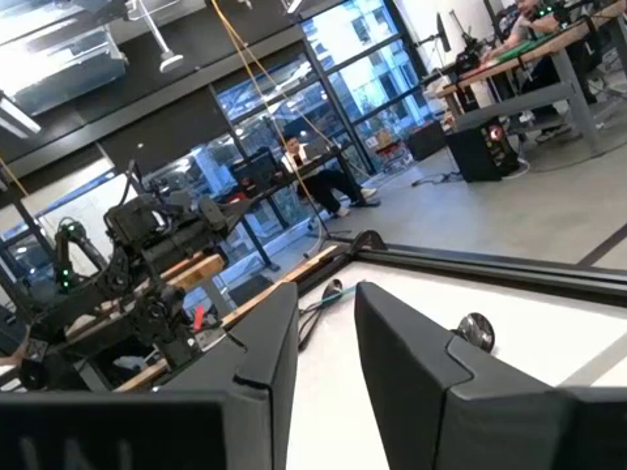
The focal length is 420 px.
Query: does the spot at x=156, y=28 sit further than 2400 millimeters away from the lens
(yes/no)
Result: Yes
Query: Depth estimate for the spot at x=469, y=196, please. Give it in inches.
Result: 140.4 inches
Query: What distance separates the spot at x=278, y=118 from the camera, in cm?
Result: 462.1 centimeters
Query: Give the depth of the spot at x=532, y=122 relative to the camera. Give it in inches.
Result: 139.2 inches
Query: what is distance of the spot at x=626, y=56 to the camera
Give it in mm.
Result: 3022 millimeters
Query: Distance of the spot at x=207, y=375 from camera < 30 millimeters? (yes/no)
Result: No
